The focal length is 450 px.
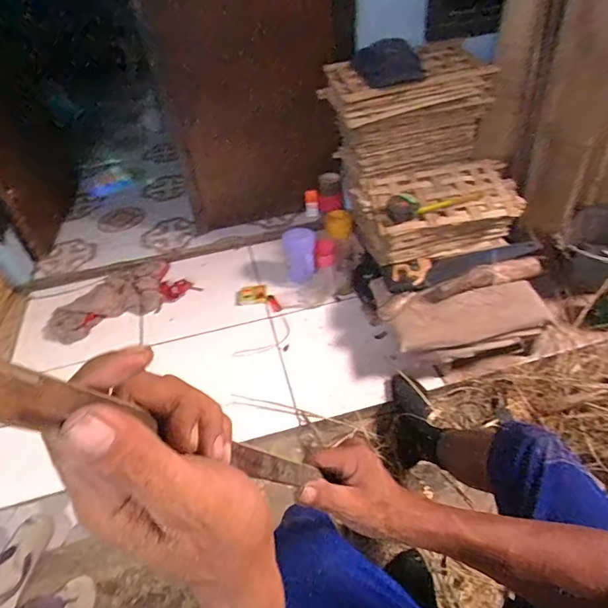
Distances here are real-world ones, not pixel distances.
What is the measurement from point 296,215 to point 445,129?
2.064 ft

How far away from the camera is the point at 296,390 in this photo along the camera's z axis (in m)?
1.211

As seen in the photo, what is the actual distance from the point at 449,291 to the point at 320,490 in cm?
92.3

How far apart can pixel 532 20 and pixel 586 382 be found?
100.0 centimetres

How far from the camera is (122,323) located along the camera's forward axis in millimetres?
1437

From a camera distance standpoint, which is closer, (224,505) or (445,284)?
(224,505)

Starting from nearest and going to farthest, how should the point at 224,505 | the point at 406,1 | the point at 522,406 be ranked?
the point at 224,505 < the point at 522,406 < the point at 406,1

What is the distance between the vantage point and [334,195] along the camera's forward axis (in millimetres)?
1661

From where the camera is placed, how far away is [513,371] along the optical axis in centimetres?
118.1

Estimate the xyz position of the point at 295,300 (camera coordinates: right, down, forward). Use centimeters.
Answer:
(-2.6, -1.2, 143.7)

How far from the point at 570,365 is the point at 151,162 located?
1.799 m

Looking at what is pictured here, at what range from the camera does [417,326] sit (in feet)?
3.835

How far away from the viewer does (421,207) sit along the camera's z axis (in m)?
1.276

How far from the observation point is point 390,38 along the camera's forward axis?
1315mm

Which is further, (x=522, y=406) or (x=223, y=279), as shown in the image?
(x=223, y=279)

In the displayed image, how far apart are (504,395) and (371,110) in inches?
33.19

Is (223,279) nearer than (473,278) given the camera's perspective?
No

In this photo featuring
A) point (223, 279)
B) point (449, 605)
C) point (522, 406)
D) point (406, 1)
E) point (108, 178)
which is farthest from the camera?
point (108, 178)

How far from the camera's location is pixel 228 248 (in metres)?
1.690

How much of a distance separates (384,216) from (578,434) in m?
0.704

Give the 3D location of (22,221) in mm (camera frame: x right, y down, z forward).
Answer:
(-1004, -294, 1612)

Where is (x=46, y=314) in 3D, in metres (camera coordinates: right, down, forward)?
(-0.857, 0.034, 1.504)

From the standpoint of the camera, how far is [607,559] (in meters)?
0.386
